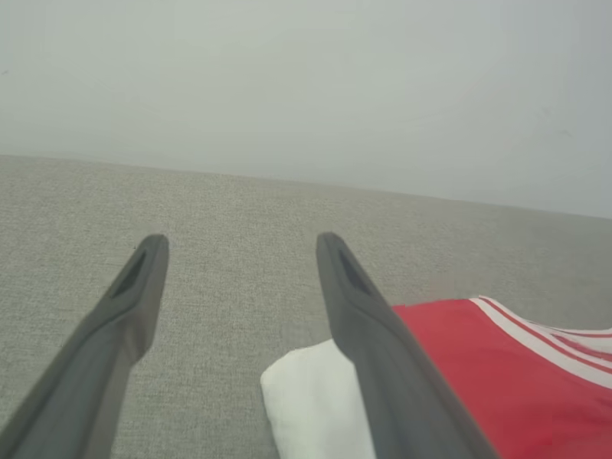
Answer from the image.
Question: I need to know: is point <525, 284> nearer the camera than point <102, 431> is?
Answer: Nope

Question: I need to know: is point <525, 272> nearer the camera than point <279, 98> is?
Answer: Yep

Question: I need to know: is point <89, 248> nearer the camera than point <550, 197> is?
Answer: Yep

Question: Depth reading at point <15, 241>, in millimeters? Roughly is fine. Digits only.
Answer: 250

